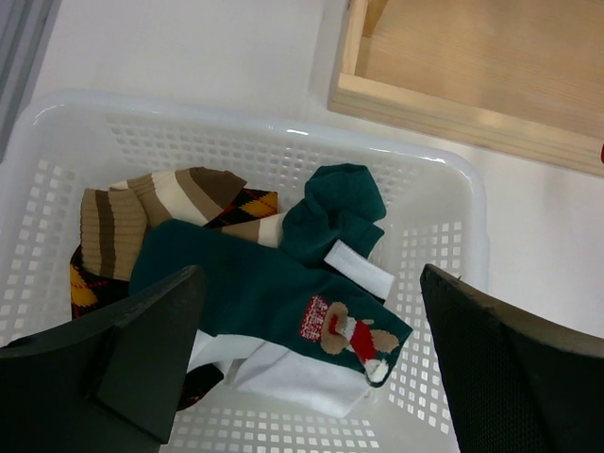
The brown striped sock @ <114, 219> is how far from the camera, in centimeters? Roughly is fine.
roughly 30 centimeters

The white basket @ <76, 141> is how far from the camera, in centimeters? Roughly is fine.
roughly 28 centimeters

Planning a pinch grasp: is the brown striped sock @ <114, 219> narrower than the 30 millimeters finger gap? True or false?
false

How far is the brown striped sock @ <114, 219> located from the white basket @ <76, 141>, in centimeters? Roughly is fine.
roughly 7 centimeters

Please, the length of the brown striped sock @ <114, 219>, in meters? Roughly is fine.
roughly 0.07 meters

